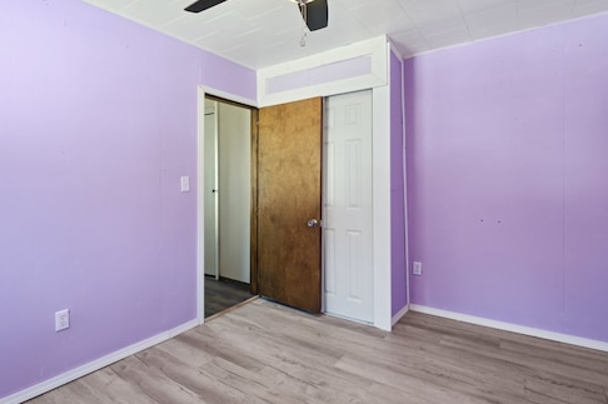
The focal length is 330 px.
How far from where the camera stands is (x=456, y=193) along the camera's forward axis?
122 inches

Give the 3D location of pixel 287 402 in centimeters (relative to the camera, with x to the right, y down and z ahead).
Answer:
(-10, 113, 184)

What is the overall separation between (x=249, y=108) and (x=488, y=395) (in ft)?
9.94

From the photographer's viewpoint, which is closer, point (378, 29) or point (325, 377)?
point (325, 377)

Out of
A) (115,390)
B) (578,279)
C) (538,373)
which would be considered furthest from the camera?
(578,279)

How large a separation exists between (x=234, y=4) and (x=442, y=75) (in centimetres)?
195

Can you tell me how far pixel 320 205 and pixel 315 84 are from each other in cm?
113

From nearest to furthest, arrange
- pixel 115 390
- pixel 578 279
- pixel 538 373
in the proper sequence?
pixel 115 390 → pixel 538 373 → pixel 578 279

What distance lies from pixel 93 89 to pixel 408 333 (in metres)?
2.97

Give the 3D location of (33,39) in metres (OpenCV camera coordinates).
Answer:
(-1.57, -0.94, 1.81)

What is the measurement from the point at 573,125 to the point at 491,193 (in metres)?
0.71

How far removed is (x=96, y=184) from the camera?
209cm

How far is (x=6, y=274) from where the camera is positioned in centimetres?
167

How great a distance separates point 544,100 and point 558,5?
0.65 metres

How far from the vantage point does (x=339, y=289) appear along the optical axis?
3164 mm

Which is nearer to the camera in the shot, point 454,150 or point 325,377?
point 325,377

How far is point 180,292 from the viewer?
2656mm

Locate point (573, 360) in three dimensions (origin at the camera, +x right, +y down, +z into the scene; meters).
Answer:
(1.83, 1.10, 2.44)

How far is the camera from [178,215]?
264 cm

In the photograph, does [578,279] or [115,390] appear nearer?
[115,390]

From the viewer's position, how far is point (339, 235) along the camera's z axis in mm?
3187

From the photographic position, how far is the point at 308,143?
316cm

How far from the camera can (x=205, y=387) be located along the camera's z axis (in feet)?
6.37
